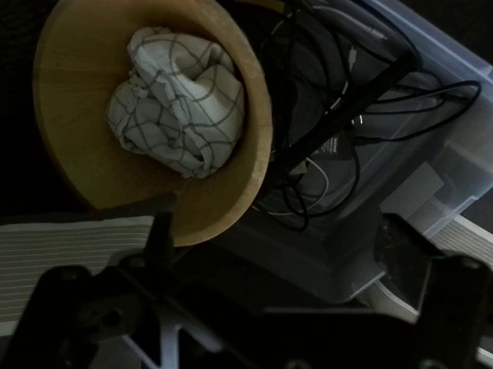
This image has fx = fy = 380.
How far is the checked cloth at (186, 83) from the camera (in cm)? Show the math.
Real size: about 16.6 cm
Endpoints: (160, 162), (201, 38)
Size in the image = sqrt((201 - 160)^2 + (162 - 38)^2) = 131 px
Depth = focal length * real size / size in the image = 380 * 16.6 / 131 = 48.2 cm
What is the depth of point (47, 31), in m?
0.426
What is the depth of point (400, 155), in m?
0.605
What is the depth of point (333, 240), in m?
0.685
